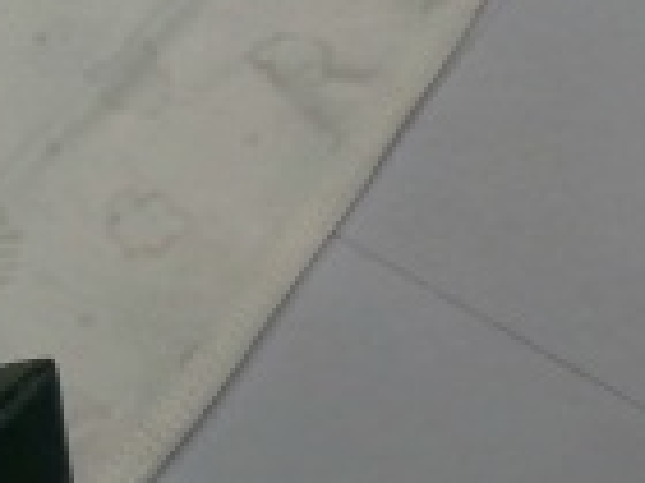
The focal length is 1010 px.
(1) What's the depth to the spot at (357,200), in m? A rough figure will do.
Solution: 0.19 metres
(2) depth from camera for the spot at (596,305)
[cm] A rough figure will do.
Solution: 18 centimetres
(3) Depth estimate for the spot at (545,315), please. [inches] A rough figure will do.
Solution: 7 inches
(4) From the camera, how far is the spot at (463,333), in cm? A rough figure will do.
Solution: 18 centimetres
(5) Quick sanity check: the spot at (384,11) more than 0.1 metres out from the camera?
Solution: yes
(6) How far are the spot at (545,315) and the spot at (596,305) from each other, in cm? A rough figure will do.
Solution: 1 centimetre
